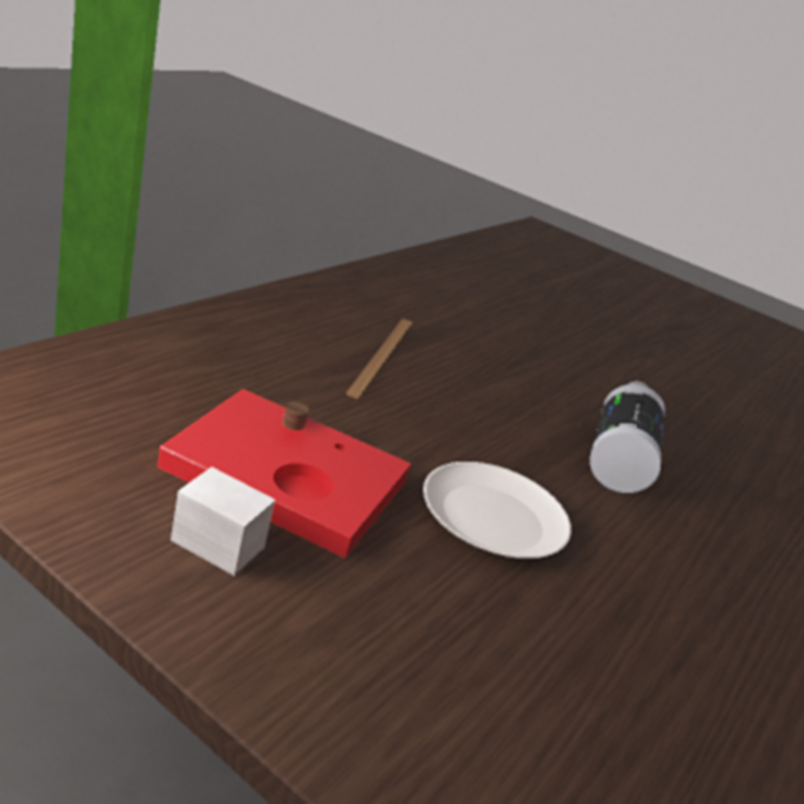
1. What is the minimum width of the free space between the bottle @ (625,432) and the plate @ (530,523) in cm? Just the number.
8.1
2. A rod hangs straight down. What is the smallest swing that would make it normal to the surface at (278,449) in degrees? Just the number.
0
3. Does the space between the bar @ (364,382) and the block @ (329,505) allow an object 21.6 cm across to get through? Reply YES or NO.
NO
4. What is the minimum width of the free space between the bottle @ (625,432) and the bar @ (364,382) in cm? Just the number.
24.6
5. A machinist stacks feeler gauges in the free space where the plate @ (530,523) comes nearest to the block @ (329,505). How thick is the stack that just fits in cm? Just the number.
1.8
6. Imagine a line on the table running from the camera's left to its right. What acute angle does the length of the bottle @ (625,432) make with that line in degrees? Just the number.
72
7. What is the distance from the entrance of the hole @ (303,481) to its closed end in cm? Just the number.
1.3
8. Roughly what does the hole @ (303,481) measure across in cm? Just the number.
5.2
